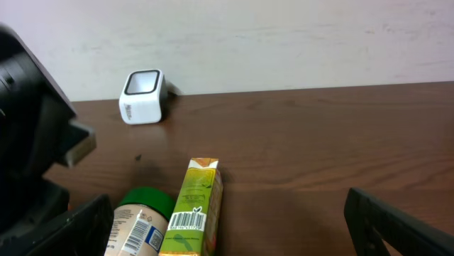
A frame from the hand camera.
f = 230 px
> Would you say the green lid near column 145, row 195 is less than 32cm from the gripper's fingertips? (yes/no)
yes
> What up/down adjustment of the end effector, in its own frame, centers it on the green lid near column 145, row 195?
down 9.2cm
